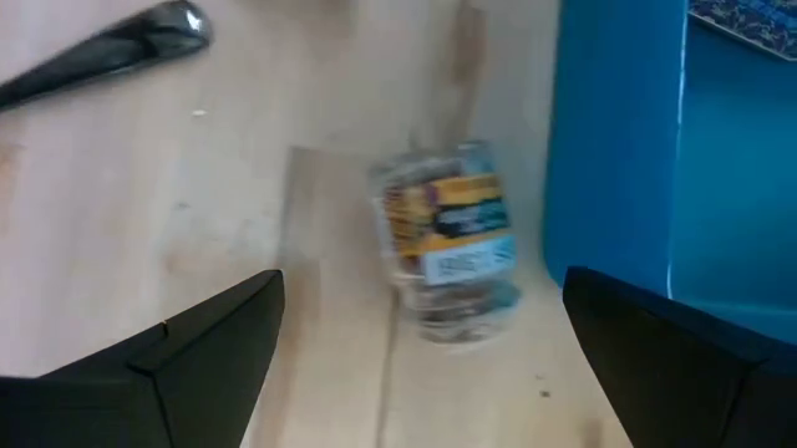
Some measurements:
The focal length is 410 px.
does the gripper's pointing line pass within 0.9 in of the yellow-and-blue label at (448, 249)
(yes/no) yes
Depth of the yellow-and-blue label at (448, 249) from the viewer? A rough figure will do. 4 in
